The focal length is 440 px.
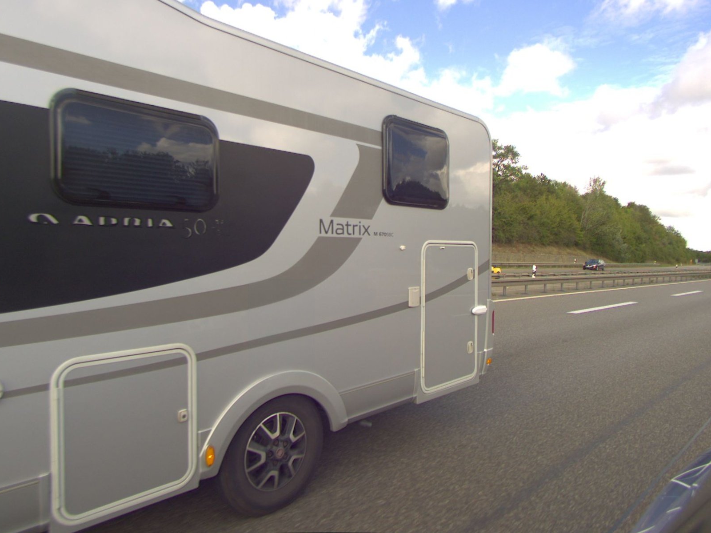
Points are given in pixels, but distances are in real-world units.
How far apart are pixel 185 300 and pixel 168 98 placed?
94 centimetres

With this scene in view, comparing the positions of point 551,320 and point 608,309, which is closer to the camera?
point 551,320

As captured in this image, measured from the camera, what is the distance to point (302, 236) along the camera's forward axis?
8.75 feet

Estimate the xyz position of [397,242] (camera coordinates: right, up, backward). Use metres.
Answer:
(0.30, 0.17, -3.22)

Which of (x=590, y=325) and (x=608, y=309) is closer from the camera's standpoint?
(x=590, y=325)

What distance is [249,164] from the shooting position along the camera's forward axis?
8.11 feet

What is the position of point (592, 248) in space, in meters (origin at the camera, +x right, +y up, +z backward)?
(41.92, 3.13, -80.96)

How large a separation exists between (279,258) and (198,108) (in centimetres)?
88

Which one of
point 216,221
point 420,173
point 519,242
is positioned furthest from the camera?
point 519,242

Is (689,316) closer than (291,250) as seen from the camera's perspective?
No

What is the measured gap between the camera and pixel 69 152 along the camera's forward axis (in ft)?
6.12

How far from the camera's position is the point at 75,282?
5.75 ft

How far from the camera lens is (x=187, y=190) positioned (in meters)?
2.07

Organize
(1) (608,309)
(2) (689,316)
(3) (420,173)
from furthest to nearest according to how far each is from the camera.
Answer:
(1) (608,309) > (2) (689,316) > (3) (420,173)

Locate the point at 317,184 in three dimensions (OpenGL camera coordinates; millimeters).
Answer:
(-237, 495, -2738)

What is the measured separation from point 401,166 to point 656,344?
727cm

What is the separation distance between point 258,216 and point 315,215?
0.41 metres

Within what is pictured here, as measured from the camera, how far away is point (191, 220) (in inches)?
84.6

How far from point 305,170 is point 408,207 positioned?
96cm

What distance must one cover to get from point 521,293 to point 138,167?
19.7 m

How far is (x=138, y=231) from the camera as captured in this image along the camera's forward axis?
196cm

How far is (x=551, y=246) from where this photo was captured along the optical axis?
6695cm

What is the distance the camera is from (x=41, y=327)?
5.61 feet
